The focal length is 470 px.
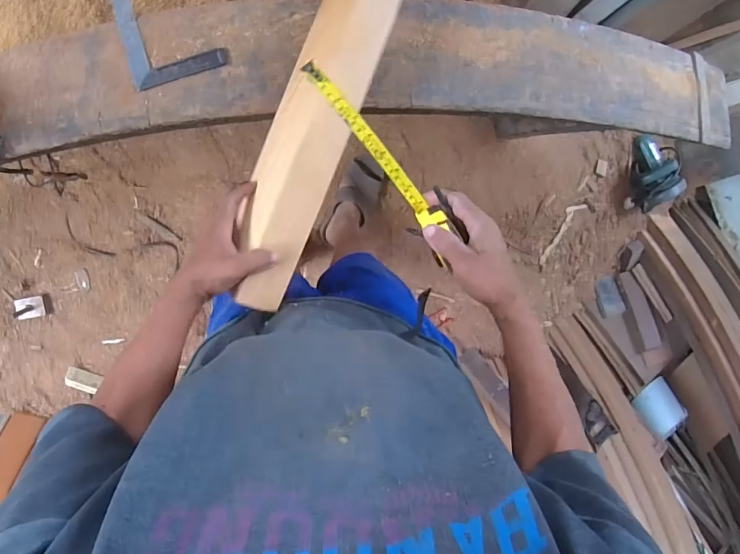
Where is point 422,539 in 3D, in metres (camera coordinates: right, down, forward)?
(0.036, 0.134, 0.220)

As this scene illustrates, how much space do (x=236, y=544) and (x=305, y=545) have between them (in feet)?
0.113

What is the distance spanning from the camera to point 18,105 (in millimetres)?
517

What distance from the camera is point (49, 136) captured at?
1.796 ft

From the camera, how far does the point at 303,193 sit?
1.770ft

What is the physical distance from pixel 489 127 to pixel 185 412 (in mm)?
1246

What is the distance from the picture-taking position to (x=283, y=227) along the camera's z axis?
1.771 ft

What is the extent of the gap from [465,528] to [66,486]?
0.254m

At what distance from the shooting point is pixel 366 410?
32.8cm

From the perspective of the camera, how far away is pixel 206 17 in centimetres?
56.4

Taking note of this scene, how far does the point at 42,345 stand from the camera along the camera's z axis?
3.979 ft

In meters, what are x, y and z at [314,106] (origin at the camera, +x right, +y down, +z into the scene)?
(-0.055, -0.200, 0.524)

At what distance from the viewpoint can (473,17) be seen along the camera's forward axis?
64.5 centimetres

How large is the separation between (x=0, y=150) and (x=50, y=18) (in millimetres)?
377

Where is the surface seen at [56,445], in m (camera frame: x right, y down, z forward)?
(-0.231, 0.129, 0.281)

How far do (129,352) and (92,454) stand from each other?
0.512ft

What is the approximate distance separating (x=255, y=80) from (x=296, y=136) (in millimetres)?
139

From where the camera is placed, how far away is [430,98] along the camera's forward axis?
665 mm
